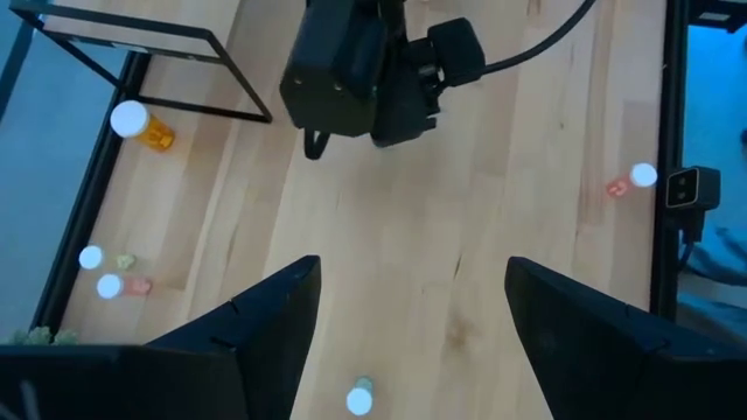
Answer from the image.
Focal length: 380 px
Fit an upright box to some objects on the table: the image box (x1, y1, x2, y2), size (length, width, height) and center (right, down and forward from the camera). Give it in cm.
- small vial with white cap: [97, 274, 152, 300], [2.6, 2.5, 6.3], [-29.2, 9.2, 44.5] cm
- small vial with white cap: [607, 162, 658, 197], [3.2, 2.6, 6.0], [30.9, -3.4, 44.9] cm
- small vial with white cap: [110, 100, 175, 152], [4.4, 4.2, 6.7], [-29.4, -10.4, 48.8] cm

